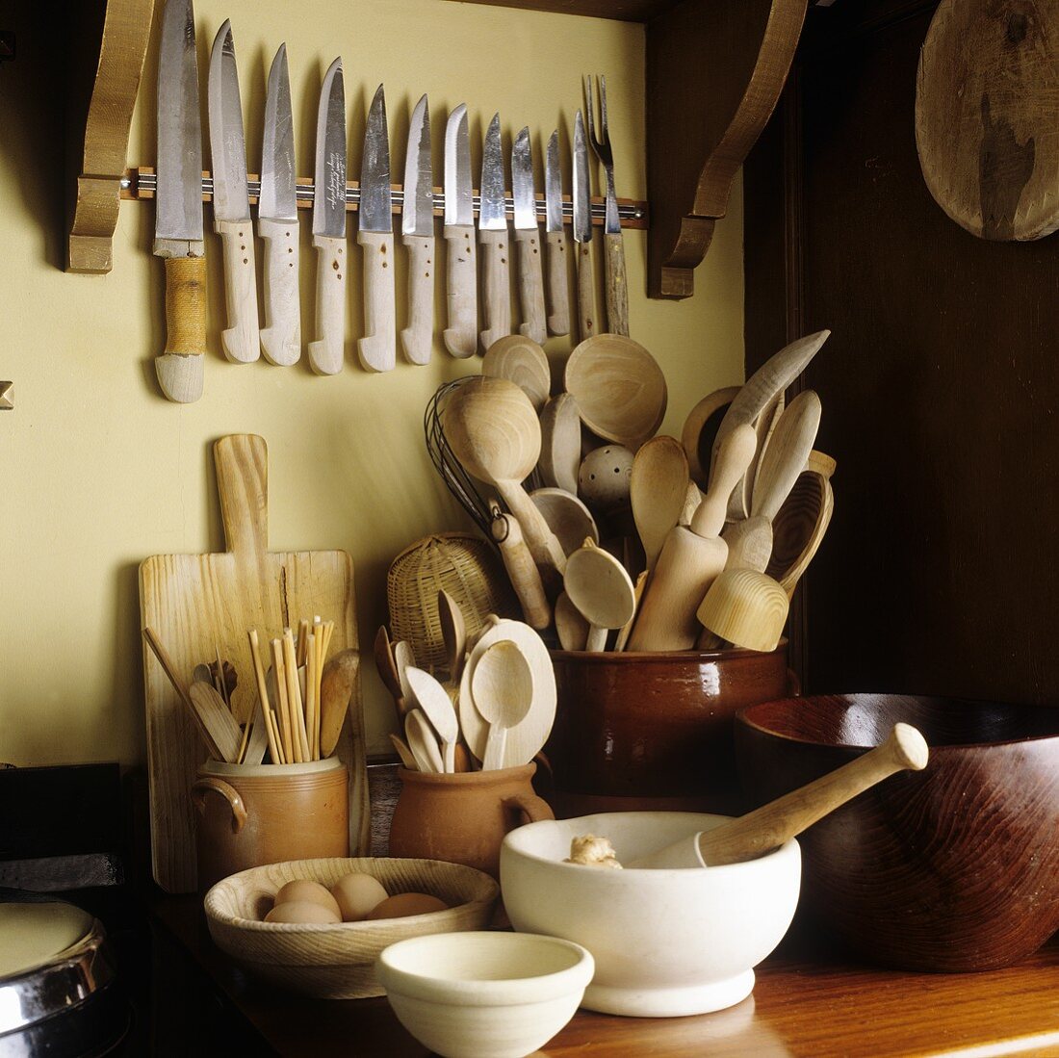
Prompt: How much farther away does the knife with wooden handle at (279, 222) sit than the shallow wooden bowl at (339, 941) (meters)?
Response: The knife with wooden handle at (279, 222) is farther by 0.43 metres.

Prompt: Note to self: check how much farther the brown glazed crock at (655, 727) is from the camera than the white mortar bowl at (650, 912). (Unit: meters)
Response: Roughly 0.32 metres farther from the camera.

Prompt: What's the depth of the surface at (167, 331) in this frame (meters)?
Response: It's roughly 1.84 metres from the lens.

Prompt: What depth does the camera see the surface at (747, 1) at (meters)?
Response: 1.89 metres, roughly.

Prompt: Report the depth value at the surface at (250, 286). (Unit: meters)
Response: About 1.84 metres.

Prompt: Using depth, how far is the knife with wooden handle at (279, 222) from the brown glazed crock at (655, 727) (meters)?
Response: Approximately 0.60 metres.

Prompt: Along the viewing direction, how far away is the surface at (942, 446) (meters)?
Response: I'd say 1.84 metres.

